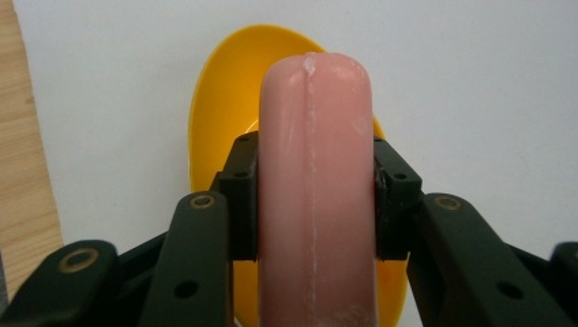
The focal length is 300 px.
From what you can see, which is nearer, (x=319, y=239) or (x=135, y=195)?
(x=319, y=239)

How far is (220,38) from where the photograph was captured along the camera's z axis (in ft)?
0.585

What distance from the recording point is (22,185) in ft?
0.529

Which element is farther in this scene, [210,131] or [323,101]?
[210,131]

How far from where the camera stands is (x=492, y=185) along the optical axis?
167 millimetres

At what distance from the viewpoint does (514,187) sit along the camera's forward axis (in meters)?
0.168

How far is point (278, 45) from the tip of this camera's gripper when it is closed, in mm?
48

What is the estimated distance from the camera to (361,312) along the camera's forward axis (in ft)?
0.204

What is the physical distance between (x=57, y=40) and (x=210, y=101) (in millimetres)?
127

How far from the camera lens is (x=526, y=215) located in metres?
0.164

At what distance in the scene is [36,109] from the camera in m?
0.170

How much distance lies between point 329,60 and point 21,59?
0.206m

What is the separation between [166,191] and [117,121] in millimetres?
48

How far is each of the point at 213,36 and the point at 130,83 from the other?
0.183 feet

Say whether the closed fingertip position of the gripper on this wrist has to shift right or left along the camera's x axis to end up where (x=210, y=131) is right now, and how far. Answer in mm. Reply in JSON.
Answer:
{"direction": "left", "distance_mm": 35}

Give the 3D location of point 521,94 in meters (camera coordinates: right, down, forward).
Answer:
(0.146, -0.044, 0.185)

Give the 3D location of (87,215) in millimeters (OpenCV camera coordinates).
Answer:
(-101, 26, 147)

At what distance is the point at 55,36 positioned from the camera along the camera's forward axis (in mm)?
170

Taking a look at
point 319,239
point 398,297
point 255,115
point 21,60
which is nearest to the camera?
point 319,239

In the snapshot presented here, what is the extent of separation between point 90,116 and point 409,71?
187mm

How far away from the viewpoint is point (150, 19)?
0.177 m

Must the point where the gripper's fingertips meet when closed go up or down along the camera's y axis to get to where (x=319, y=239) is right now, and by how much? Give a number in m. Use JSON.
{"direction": "down", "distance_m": 0.021}

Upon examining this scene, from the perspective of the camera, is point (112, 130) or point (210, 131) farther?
point (112, 130)

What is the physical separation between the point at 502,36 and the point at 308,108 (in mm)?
203

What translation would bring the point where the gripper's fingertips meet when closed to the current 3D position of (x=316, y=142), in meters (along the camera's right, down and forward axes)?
(0.001, 0.000, -0.043)

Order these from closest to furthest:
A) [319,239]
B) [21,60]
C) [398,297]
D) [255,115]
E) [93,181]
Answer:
[319,239]
[398,297]
[255,115]
[93,181]
[21,60]

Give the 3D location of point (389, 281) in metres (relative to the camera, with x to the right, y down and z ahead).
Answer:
(0.033, 0.039, 0.098)
